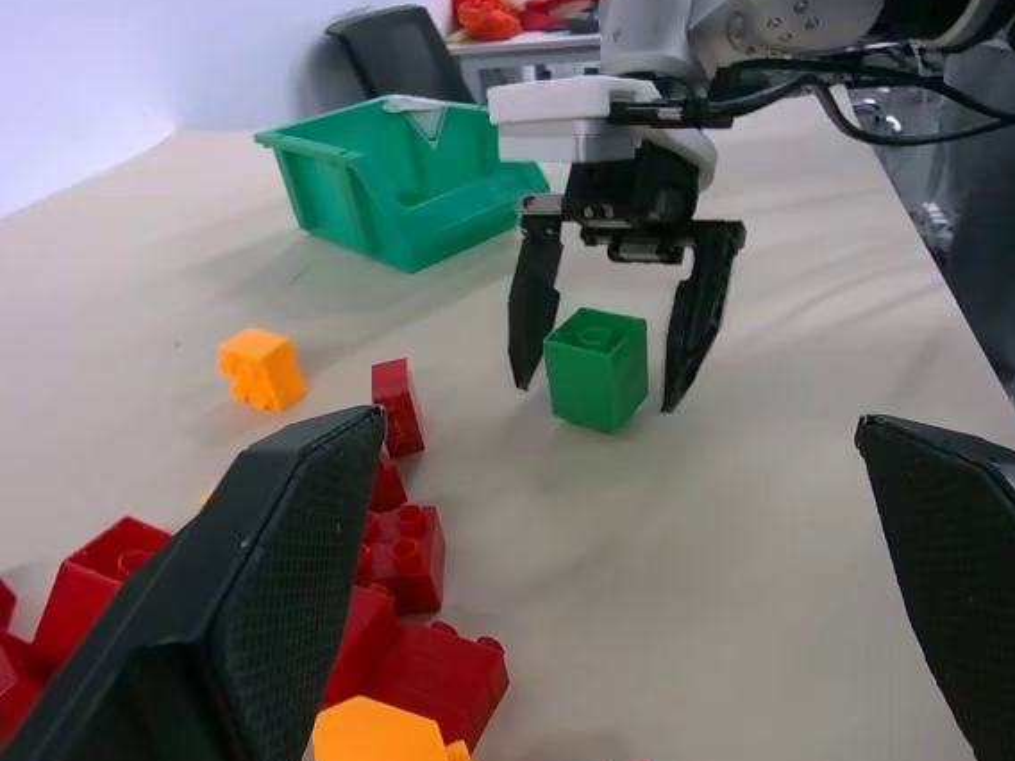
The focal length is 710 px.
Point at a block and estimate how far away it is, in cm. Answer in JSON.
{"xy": [595, 368], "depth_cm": 28.5}
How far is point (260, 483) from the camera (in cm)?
7.1
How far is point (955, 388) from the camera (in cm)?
30.6
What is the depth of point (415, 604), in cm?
22.3
